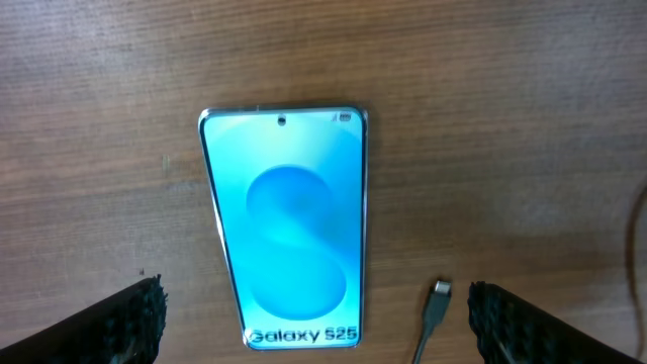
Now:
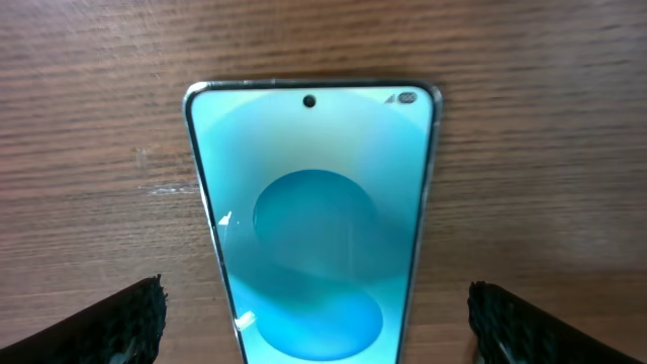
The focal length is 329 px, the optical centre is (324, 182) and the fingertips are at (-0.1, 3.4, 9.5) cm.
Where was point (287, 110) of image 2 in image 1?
[267, 127]
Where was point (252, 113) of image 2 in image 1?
[244, 130]
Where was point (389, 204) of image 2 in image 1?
[341, 190]
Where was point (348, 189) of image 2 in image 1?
[311, 179]
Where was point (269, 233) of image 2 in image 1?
[258, 213]
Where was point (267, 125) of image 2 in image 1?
[254, 138]
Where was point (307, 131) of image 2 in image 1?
[281, 141]
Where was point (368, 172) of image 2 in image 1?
[324, 167]
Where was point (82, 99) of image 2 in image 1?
[127, 124]
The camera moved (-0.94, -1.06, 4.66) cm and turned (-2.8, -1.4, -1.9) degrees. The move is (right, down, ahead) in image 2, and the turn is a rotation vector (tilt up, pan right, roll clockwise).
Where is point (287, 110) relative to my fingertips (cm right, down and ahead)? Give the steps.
Match in image 1: (267, 127)
Lens distortion: small
Without the rotation = (267, 127) rotated by (2.8, 1.4, 1.9) degrees = (277, 109)
Shift in x = 277 - 287 = -10 px
Pixels from centre = 277 - 324 = -47 px
Depth = (focal length * move right - pixels from centre * move ahead) / shift = (329 * (-0.94) - (-47) * 4.66) / (-10) = (-309.26 - (-219.02)) / (-10) = -90.24 / (-10) = 9.0 cm
Right of the camera = (x - centre x) * depth / focal length = (287 - 324) * 9.0 / 329 = -1.0 cm
Down from the camera = (y - centre y) * depth / focal length = (110 - 182) * 9.0 / 329 = -2.0 cm
Offset = (right, down, depth) - fingertips = (-1.0, -2.0, 9.0) - (-0.1, 3.4, 9.5) = (-0.9, -5.4, -0.5) cm
Between the fingers? no
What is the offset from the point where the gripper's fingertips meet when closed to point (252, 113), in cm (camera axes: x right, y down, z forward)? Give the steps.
Match in image 1: (244, 130)
Lens distortion: small
Without the rotation = (244, 130) rotated by (2.8, 1.4, 1.9) degrees = (254, 111)
Shift in x = 254 - 252 = 2 px, too small to triangulate
Depth ≈ 9.3 cm
Right of the camera = (x - centre x) * depth / focal length = (252 - 324) * 9.3 / 329 = -2.0 cm
Down from the camera = (y - centre y) * depth / focal length = (113 - 182) * 9.3 / 329 = -2.0 cm
Offset = (right, down, depth) - fingertips = (-2.0, -2.0, 9.3) - (-0.1, 3.4, 9.5) = (-1.9, -5.4, -0.2) cm
Between the fingers? no
